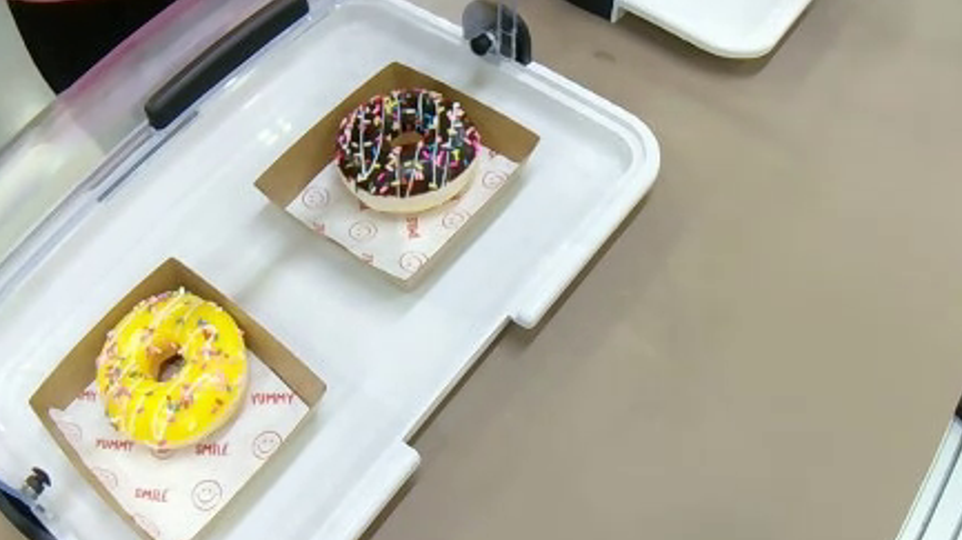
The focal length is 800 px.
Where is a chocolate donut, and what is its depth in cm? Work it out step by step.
Location: (407, 147)
Edge pixels: (336, 151), (476, 151)
Apparent span = 476 - 336 = 140 px
True span ≈ 9.0 cm
Distance = focal length · true span / apparent span = 800 · 9.0 / 140 = 51.4 cm
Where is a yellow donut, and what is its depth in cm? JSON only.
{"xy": [165, 414], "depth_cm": 40.9}
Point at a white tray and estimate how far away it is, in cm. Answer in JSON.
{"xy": [387, 347], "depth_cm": 47.0}
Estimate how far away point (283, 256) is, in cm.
49.2
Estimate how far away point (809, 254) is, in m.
0.536
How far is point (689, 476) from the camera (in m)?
0.462
